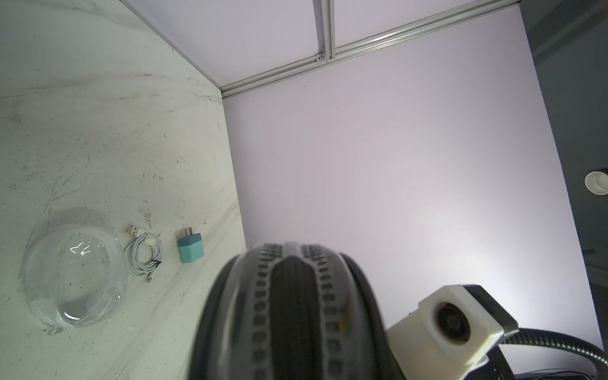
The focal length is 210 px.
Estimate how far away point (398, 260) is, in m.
0.68
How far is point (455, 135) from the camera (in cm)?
65.3
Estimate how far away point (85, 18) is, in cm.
32.7
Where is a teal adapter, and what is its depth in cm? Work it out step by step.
Pixel: (191, 243)
Edge pixels: (187, 228), (193, 261)
Size in pixels = √((193 − 187)² + (261 − 228)²) = 34 px
True size ≈ 6.4 cm
Distance from the camera = focal length × true size / size in pixels = 210 × 6.4 / 34 = 39.5 cm
